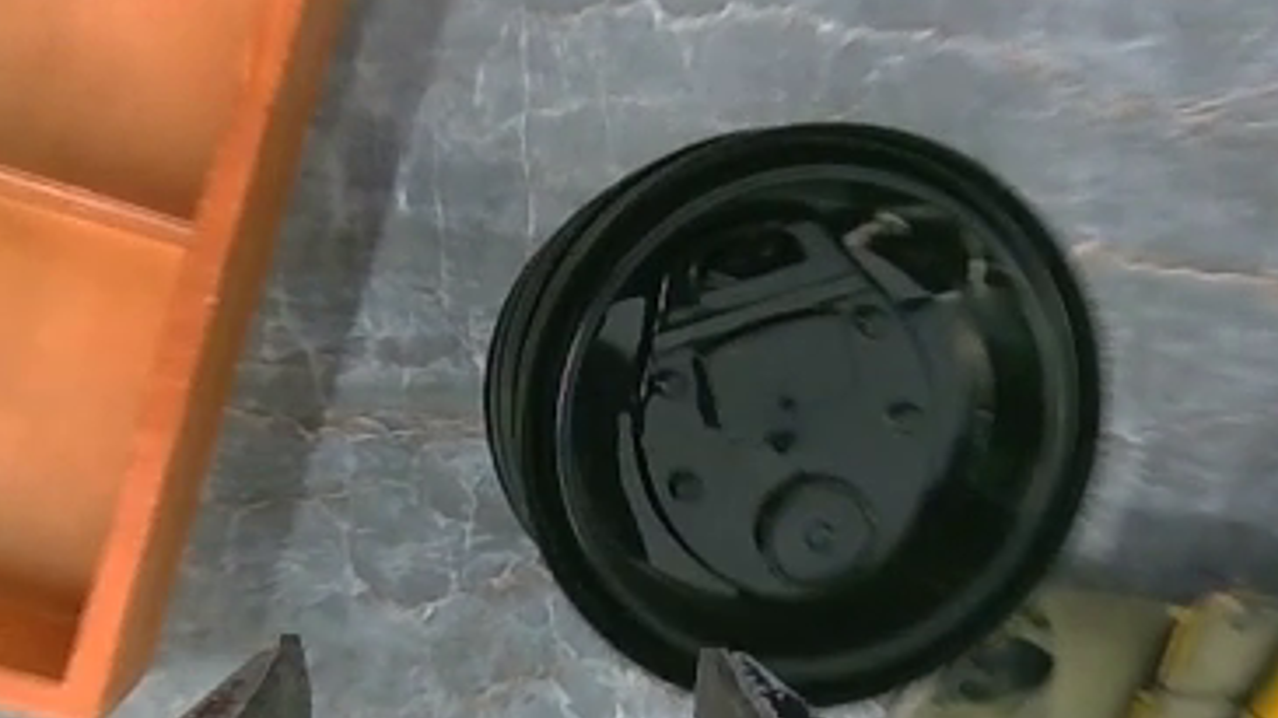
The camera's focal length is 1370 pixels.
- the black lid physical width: 0.09 metres.
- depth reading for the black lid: 0.22 metres.
